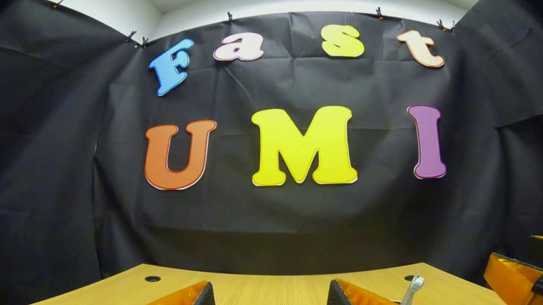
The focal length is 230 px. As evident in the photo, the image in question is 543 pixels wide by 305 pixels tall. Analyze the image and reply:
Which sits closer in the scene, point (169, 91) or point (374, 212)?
point (374, 212)

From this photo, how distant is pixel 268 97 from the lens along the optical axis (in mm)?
642

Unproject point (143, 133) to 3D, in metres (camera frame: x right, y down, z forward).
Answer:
(-0.419, -0.087, 0.675)

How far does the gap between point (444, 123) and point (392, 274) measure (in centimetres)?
53.1

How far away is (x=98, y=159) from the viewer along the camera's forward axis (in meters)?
0.623

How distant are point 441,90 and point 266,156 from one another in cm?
64.1

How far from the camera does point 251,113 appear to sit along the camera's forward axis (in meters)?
0.639

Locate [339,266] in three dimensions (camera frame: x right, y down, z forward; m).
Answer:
(0.177, 0.325, 0.500)

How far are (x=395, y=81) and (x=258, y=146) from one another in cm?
48.8

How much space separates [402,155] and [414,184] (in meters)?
0.094

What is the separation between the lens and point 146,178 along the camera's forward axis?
613 mm

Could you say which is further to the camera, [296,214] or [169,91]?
[169,91]

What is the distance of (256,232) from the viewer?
0.537m

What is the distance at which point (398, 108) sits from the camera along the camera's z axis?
592mm

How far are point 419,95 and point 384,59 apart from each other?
0.596 ft

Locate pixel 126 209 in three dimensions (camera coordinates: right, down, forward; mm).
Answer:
(-452, 176, 587)

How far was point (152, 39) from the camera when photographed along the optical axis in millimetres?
841

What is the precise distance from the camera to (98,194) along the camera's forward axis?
1.954 feet

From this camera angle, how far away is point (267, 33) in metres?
0.735

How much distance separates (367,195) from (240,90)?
0.492 m

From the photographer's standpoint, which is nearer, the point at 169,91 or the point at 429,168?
the point at 429,168
